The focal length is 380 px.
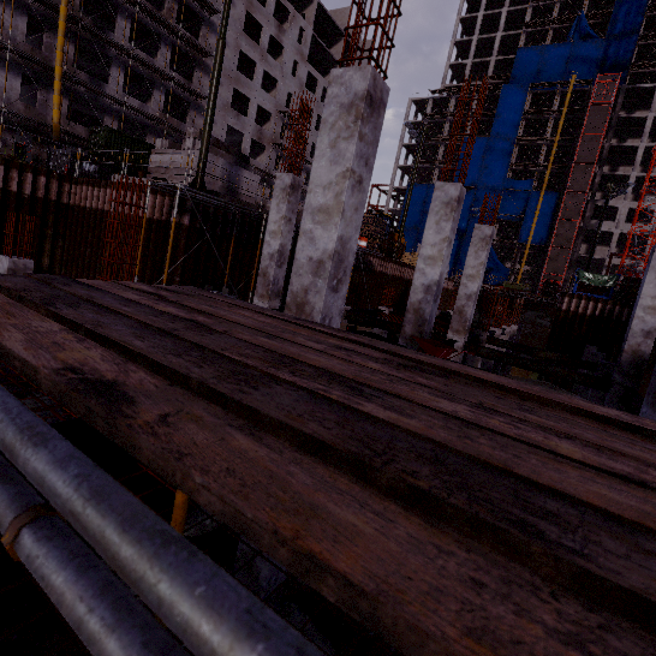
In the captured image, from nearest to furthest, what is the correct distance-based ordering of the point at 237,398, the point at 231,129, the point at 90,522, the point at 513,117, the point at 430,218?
the point at 90,522, the point at 237,398, the point at 430,218, the point at 231,129, the point at 513,117

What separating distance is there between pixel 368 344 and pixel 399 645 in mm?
1284

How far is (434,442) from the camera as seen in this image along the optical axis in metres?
0.74

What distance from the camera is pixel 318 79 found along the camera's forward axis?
5308cm

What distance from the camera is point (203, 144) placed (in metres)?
14.5

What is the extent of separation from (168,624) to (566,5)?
8986 cm

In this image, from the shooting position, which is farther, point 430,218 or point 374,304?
point 374,304

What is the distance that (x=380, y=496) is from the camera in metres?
0.54

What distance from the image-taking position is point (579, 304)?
27778 mm

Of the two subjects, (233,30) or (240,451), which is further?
(233,30)

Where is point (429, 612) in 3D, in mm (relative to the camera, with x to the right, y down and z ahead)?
(93, 261, 367)

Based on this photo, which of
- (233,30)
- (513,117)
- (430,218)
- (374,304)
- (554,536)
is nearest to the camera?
(554,536)

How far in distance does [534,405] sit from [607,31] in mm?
81860

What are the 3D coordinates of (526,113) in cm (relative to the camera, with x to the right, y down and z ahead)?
(3117, -3379, 5991)

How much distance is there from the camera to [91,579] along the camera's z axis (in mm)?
479

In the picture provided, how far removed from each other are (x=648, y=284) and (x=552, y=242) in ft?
173

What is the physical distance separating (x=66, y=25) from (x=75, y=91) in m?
4.42

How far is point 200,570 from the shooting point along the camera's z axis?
38 centimetres

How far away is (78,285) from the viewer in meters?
1.60

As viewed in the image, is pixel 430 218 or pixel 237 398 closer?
pixel 237 398

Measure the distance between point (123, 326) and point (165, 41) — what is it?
4474 cm

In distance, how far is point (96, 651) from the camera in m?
0.43

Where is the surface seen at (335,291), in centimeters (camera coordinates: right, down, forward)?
(10, -52, 530)
